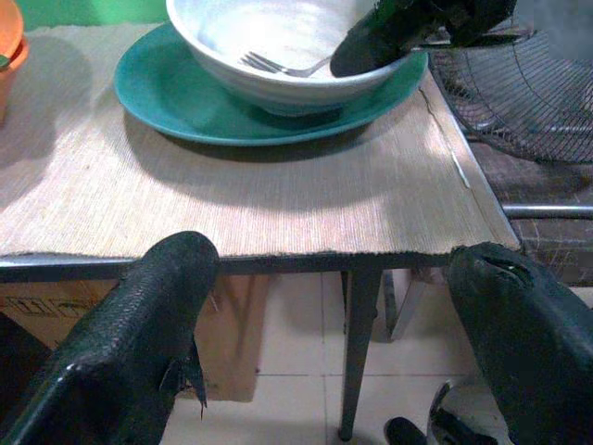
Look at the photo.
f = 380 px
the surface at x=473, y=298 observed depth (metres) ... 0.09
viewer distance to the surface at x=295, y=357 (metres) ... 0.82
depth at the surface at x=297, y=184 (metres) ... 0.23
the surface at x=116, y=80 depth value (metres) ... 0.25
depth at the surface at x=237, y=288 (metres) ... 0.58
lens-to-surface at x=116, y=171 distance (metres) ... 0.24
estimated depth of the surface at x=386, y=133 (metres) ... 0.26
